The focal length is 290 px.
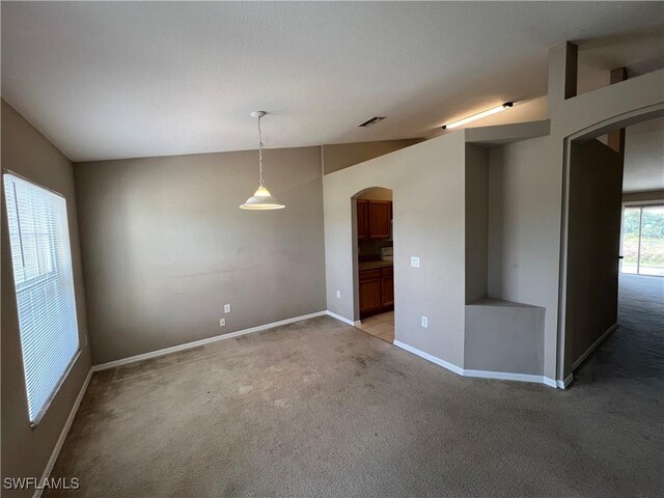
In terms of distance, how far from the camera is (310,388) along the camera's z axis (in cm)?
297

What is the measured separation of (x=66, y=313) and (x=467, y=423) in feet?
12.4

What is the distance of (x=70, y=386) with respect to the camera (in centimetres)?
266

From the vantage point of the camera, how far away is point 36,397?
198 cm

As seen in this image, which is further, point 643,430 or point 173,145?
point 173,145

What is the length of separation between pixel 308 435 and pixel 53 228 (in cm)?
289

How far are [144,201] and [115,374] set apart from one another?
2.15 m

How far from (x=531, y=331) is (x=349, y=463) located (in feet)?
7.18

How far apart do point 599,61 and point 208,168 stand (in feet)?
15.4

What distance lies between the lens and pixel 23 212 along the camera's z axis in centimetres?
203

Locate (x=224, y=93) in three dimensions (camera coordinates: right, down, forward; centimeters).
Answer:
(-91, -132, 246)

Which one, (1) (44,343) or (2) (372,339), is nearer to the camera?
(1) (44,343)

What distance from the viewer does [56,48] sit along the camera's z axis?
62.2 inches

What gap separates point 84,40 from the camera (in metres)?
1.57

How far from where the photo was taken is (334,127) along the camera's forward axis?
3.88 m

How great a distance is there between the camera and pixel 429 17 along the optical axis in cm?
182

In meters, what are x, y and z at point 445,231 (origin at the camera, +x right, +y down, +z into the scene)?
(1.26, -0.19, 3.19)

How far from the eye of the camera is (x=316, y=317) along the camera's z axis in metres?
5.14

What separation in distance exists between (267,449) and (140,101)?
2.92m

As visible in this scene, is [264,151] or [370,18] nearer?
[370,18]

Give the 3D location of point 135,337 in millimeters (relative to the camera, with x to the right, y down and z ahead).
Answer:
(-2592, 1170, 3801)

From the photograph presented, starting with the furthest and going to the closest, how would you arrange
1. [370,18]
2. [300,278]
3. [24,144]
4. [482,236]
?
1. [300,278]
2. [482,236]
3. [24,144]
4. [370,18]

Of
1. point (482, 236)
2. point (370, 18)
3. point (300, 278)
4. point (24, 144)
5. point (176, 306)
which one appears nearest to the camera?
point (370, 18)
